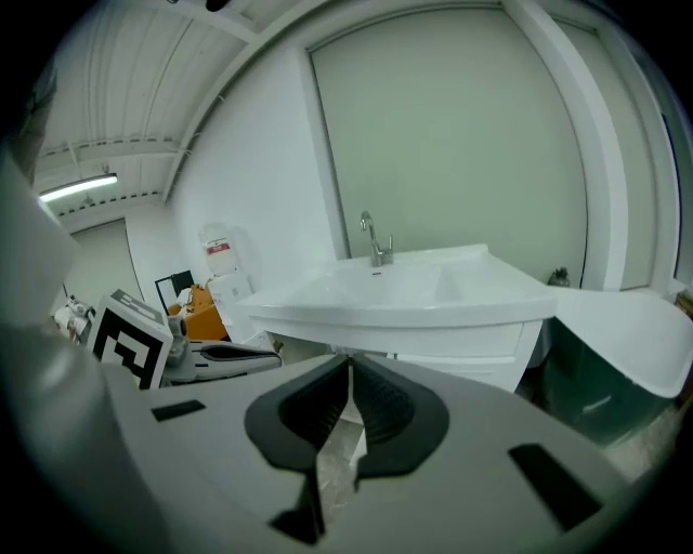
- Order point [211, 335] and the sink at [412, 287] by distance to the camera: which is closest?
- The sink at [412, 287] is closest.
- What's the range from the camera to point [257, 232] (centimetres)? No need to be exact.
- Close to 117 centimetres.
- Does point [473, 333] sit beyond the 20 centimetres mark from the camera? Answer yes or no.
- yes
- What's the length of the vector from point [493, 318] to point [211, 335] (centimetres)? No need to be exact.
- It comes to 241 centimetres.
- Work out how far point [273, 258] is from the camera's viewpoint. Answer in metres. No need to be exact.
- About 1.17 metres.
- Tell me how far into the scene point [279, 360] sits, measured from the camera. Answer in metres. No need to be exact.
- Somewhere near 0.18 metres.
